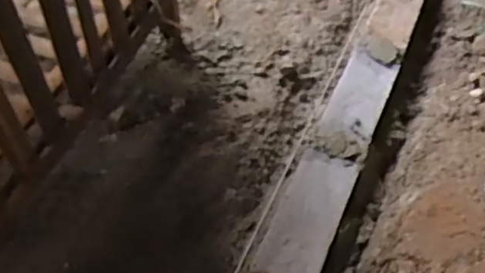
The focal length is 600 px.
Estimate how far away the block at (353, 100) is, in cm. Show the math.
Opposite edges: (361, 50), (324, 136)
Actual span ≈ 13.6 cm
Apparent span = √((361 − 324)² + (136 − 50)²) = 94 px
Distance from the camera = focal length × actual span ÷ apparent span = 600 × 13.6 ÷ 94 = 86.8 cm
